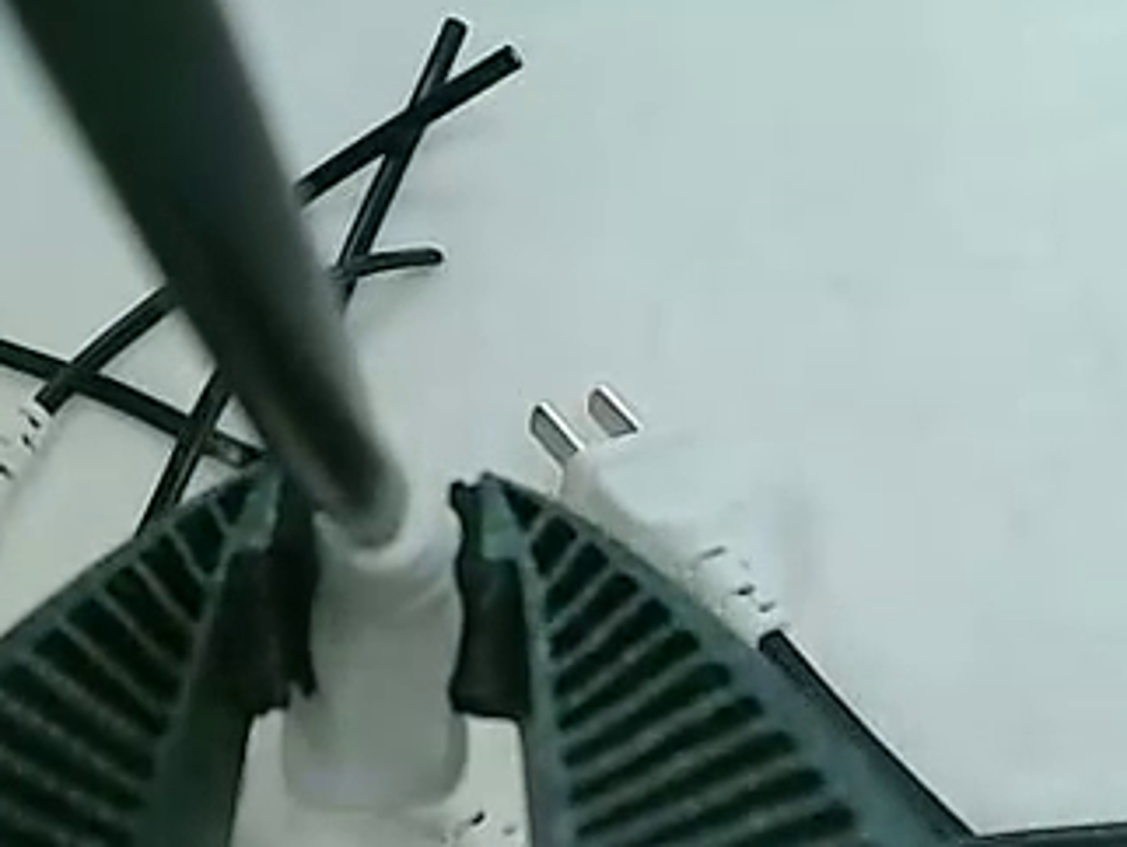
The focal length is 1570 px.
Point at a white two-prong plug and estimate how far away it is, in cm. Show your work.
Position in the image: (698, 505)
Edge pixels: (598, 435), (808, 593)
Apparent size = sqrt((808 - 598)**2 + (593 - 435)**2) = 263 px
True size ~ 4.1 cm
Depth = focal length * true size / apparent size = 1570 * 4.1 / 263 = 24.5 cm
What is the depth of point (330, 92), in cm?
35.4
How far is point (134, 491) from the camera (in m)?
0.291
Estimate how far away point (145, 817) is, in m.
0.091
